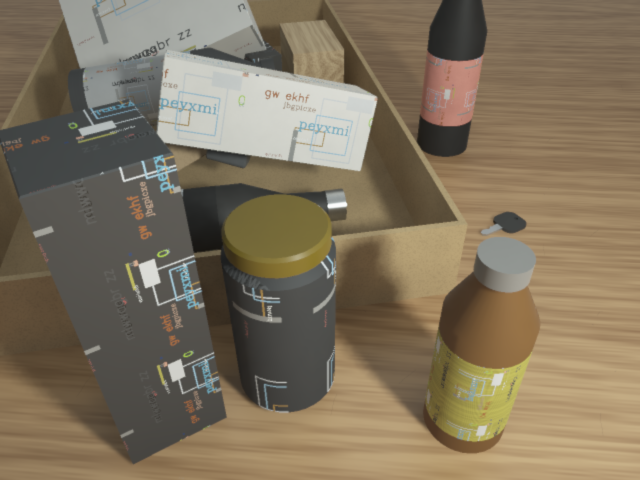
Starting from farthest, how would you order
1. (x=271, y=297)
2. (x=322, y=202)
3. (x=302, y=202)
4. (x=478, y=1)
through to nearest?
1. (x=478, y=1)
2. (x=322, y=202)
3. (x=302, y=202)
4. (x=271, y=297)

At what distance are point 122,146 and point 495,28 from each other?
890 mm

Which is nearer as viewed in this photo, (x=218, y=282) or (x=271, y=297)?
(x=271, y=297)

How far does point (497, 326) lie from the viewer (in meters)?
0.302

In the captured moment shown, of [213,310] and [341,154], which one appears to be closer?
[213,310]

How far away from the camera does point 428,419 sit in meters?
0.380

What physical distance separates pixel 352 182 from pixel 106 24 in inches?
13.71

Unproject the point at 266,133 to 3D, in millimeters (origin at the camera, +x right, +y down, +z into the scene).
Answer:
(-47, -94, 495)

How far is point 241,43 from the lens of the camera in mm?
653

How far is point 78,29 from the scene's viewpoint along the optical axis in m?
0.669

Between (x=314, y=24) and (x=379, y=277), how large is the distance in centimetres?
44.1

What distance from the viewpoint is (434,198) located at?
1.607ft

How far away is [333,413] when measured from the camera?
395mm

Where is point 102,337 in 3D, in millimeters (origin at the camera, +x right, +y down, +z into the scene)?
(-114, 51, 295)

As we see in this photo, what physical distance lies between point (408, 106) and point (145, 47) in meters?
0.342

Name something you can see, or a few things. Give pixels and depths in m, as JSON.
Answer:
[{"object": "box", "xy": [263, 112], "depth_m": 0.488}, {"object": "jar", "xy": [281, 299], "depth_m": 0.319}]

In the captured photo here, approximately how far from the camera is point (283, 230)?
1.062 feet

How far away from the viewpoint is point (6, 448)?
14.85 inches
